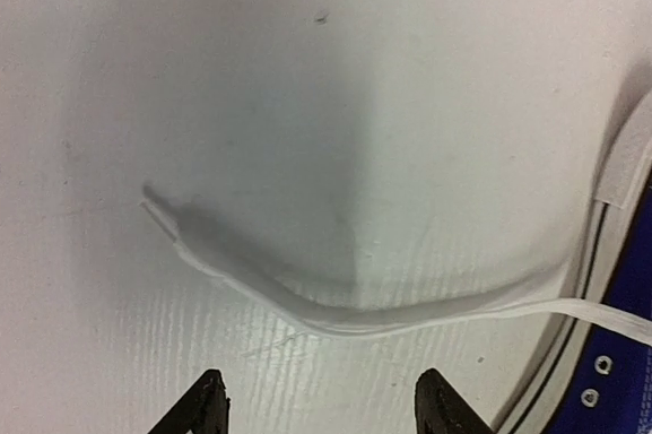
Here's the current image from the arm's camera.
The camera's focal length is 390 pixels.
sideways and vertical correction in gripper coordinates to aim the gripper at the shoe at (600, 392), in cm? right: 13.8 centimetres, then down: 6.5 centimetres
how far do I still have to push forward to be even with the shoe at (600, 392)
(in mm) approx. 22 millimetres
